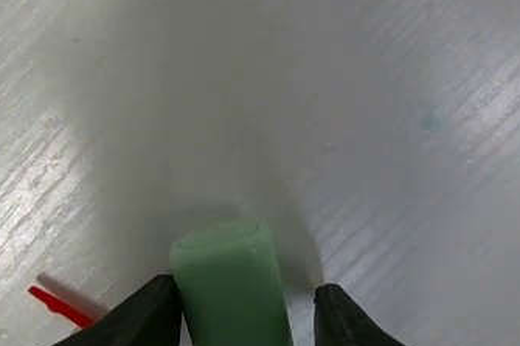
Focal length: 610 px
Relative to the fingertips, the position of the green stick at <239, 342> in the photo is lower.
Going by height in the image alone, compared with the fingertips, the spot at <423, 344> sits lower.
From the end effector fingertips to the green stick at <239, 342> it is 0.015 m.
